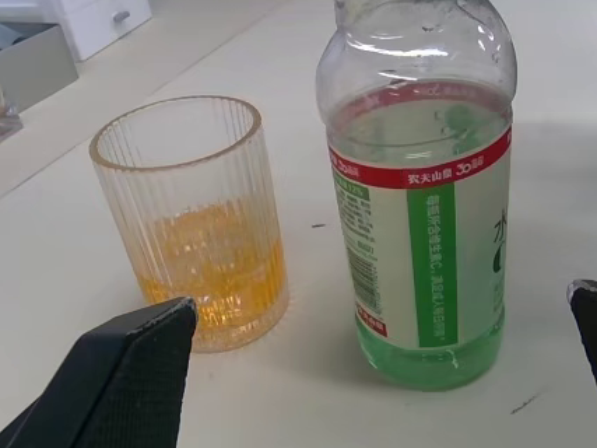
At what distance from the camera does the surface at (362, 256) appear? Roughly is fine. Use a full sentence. The distance between the lens and the surface at (362, 256) is 192 mm.
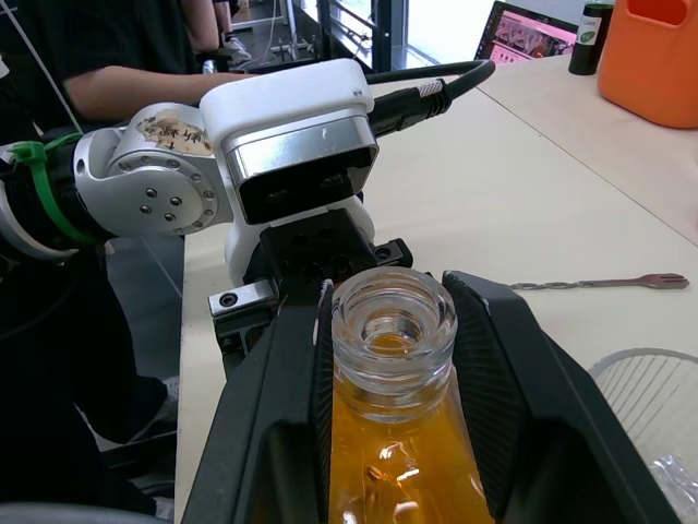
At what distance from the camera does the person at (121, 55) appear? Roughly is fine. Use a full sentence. The distance between the lens and the person at (121, 55) is 764 mm.
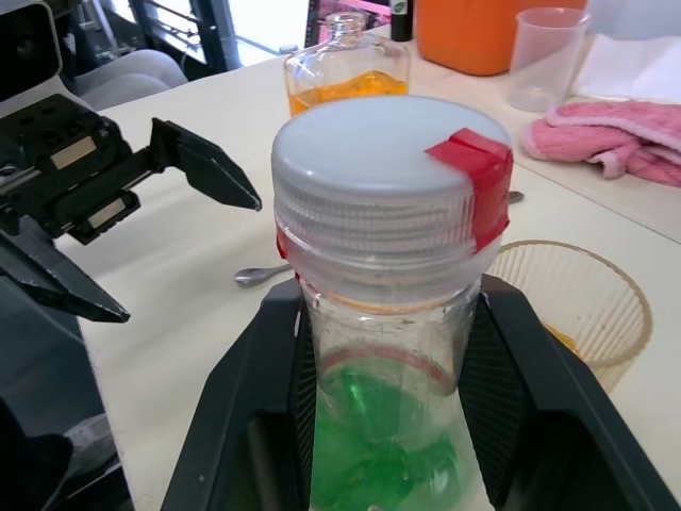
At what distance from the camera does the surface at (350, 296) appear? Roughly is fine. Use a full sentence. The distance between the lens and the surface at (350, 296) is 64 mm.
